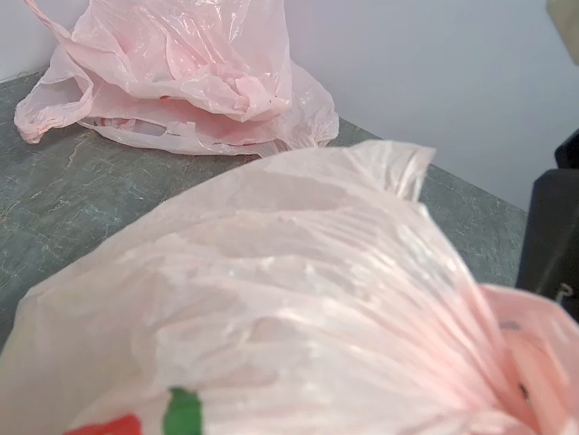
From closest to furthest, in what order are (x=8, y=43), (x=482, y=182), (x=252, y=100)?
(x=252, y=100) < (x=8, y=43) < (x=482, y=182)

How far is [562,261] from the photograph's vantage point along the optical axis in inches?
5.56

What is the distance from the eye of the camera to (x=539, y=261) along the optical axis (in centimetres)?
14.4

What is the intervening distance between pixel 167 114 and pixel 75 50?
128mm

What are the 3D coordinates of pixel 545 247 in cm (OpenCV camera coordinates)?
(8.0, 0.9, 14.5)

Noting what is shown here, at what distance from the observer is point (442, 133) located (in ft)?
2.172

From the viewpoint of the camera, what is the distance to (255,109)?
45.3cm

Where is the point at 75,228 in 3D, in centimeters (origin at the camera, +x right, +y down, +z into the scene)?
(-20.5, 1.0, 35.3)

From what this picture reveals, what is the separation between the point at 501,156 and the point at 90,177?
56.8cm

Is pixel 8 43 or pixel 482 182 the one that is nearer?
pixel 8 43

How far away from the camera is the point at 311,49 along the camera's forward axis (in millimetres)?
689

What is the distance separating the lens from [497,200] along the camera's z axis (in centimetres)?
59.7

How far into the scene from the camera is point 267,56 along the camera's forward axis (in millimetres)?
539

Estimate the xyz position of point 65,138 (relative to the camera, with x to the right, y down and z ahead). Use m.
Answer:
(-0.264, -0.088, 0.435)

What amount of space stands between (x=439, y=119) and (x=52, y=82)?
54.1 centimetres

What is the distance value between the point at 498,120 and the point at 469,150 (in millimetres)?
53

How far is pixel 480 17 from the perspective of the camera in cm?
57.9

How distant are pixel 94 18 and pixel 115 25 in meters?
0.026

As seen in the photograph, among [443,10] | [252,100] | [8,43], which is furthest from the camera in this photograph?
[443,10]

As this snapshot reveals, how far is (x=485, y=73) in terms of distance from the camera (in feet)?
1.987

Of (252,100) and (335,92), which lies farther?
(335,92)

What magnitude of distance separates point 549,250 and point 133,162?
0.402 metres

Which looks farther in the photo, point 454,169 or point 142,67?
point 454,169
